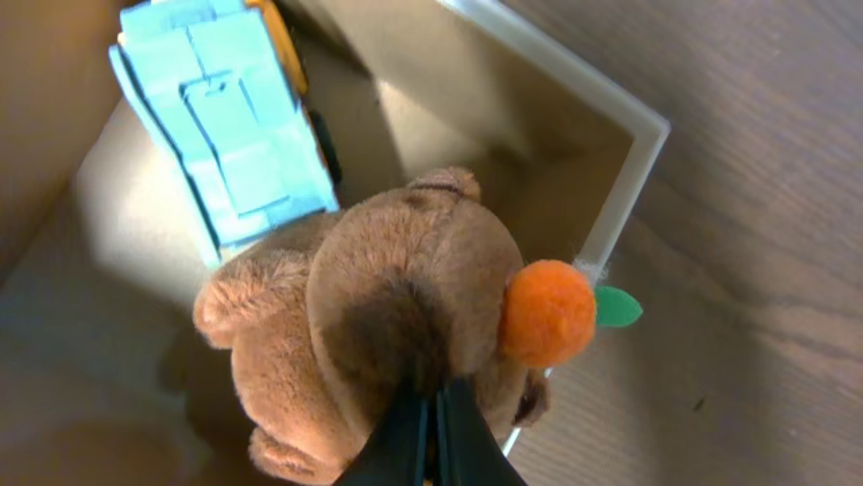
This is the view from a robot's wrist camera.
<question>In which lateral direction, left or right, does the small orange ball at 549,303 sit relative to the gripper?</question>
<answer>right</answer>
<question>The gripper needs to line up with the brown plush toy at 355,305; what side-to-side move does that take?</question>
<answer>left: 14 mm</answer>
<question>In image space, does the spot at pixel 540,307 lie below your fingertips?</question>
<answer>no</answer>
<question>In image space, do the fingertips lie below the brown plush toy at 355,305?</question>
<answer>yes</answer>
